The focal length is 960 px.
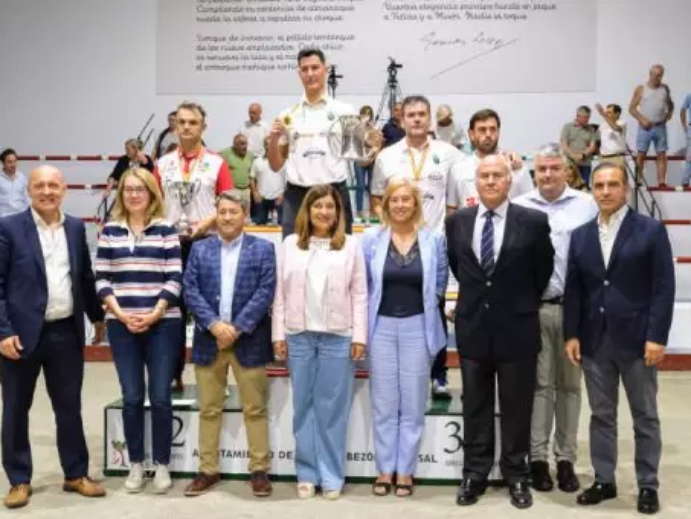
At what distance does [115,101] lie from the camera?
14.6 m

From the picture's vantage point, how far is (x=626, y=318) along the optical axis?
4.32 metres

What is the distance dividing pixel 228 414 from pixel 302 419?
471 mm

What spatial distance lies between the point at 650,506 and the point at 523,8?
419 inches

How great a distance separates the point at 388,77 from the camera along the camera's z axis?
1406 cm

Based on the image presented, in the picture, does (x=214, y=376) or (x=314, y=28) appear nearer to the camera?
(x=214, y=376)

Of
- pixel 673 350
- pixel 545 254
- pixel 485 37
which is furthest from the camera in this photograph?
pixel 485 37

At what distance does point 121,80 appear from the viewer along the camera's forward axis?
14592 millimetres

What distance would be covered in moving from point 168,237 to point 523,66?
1035cm

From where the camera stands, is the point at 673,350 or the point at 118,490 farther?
the point at 673,350

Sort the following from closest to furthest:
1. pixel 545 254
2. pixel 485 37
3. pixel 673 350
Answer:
pixel 545 254, pixel 673 350, pixel 485 37

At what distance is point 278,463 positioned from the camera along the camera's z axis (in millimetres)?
4937

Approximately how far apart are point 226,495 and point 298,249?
1.24m

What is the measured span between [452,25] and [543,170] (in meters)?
9.75

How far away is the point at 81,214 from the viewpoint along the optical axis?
536 inches

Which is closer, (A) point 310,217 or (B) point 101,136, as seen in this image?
(A) point 310,217

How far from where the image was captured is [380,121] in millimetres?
14178

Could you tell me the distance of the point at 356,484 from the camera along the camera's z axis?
4.89 meters

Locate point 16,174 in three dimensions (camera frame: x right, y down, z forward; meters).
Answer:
(-4.25, -1.09, 12.24)

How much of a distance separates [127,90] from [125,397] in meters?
10.7

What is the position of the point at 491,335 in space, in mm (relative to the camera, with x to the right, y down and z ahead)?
(671, 346, 4412)

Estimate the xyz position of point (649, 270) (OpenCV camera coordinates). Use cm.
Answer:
(136, 5, 434)

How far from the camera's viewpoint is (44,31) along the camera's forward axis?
1473 centimetres
